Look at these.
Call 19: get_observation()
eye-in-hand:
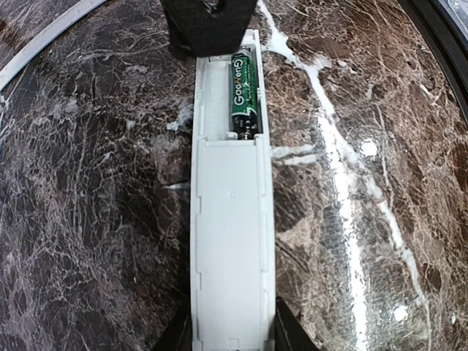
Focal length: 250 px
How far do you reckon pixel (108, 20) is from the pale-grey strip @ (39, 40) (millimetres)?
77

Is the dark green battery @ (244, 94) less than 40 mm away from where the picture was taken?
No

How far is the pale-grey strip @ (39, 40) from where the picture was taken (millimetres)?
158

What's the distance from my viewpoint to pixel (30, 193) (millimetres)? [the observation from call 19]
124

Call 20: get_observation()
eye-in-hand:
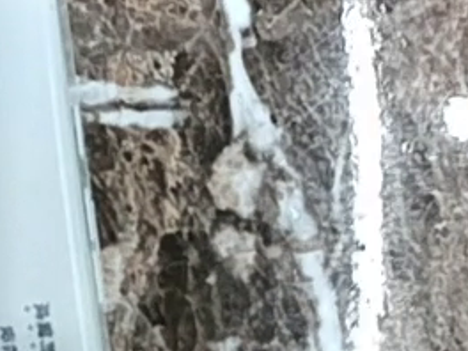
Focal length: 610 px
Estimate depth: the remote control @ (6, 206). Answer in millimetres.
92

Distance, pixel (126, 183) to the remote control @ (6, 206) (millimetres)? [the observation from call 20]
32

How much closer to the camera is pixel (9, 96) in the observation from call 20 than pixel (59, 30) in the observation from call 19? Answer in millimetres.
61

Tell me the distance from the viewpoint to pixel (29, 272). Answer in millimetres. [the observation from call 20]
91

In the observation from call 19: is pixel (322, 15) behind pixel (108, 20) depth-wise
No

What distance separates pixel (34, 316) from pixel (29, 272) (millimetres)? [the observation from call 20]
7

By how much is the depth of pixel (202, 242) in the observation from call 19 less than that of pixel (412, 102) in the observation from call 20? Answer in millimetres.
46

